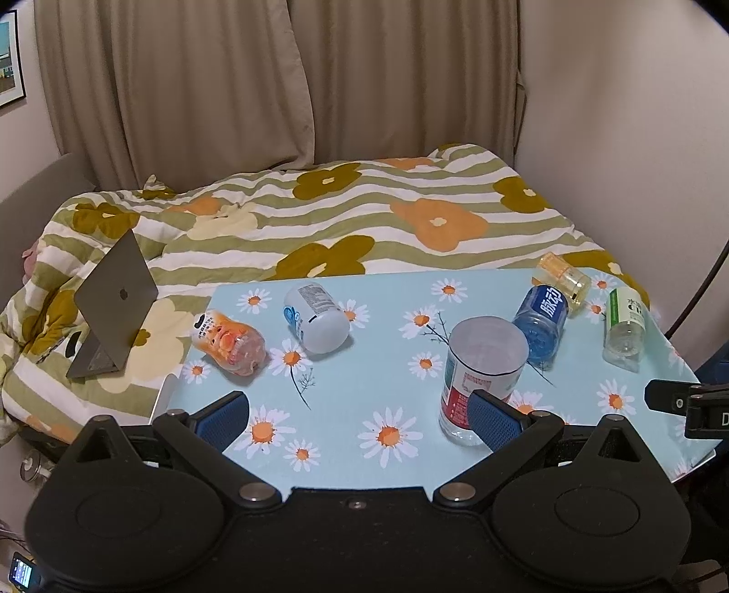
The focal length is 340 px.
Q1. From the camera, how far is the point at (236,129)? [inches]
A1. approximately 48 inches

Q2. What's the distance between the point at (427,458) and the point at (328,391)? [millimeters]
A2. approximately 129 millimeters

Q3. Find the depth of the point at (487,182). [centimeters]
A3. approximately 112 centimeters

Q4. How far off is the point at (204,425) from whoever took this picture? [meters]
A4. approximately 0.10 meters

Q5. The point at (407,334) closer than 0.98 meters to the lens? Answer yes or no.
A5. yes

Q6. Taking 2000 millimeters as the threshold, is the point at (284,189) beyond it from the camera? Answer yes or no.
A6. no

